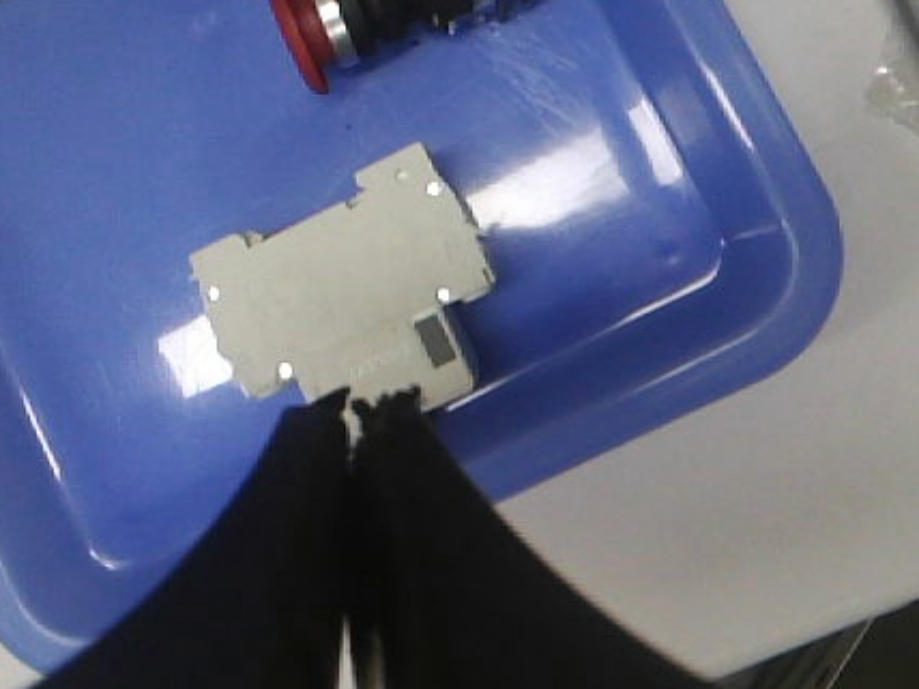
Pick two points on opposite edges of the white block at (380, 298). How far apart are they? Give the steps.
Actual size ≈ 7.7 cm
Endpoints: (233, 372), (485, 246)
Size in pixels = sqrt((485 - 233)^2 + (372 - 246)^2) = 282 px
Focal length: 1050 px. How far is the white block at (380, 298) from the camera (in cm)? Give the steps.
Depth = focal length * actual size / size in pixels = 1050 * 7.7 / 282 = 28.7 cm
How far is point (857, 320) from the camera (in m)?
0.29
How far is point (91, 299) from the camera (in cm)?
33.6
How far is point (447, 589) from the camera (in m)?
0.08
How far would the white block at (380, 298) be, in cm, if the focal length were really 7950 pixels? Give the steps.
Depth = focal length * actual size / size in pixels = 7950 * 7.7 / 282 = 217.1 cm
